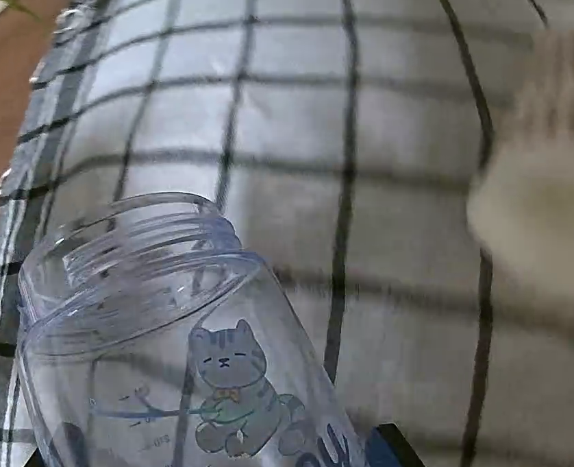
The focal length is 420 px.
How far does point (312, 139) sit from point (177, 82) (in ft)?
0.323

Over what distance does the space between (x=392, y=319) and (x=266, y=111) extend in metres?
0.121

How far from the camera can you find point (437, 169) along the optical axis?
17.7cm

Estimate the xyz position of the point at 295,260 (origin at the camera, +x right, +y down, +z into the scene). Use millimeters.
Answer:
(4, 12, 180)

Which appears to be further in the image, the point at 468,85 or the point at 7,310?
the point at 7,310

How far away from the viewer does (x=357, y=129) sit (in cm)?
19.5

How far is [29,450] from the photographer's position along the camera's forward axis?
18.2 cm

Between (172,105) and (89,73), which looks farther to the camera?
(89,73)

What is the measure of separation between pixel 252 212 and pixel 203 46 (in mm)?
128

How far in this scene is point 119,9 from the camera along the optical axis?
0.301 meters

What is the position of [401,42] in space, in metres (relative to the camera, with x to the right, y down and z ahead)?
(0.064, -0.105, 0.208)

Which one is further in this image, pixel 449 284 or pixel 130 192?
pixel 130 192

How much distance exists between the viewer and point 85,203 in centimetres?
22.6

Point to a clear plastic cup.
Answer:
(210,449)

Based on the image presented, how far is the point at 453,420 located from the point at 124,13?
352mm

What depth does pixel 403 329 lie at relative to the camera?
158mm

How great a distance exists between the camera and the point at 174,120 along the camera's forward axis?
0.228 metres

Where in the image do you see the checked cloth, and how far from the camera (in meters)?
[354,132], 0.195 meters

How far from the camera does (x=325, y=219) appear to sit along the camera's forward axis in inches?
7.21
